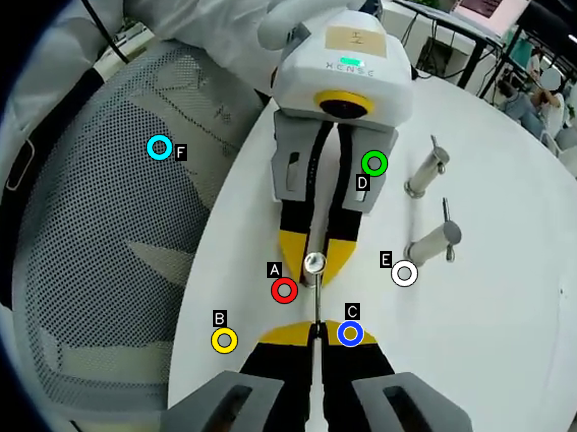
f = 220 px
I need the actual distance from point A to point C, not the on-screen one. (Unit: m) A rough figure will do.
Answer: Roughly 0.09m.
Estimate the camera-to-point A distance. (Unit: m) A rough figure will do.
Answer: Roughly 0.18m.
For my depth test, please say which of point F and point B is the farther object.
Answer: Point F.
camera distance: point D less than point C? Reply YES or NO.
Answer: NO.
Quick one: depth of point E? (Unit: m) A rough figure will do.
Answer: Roughly 0.17m.
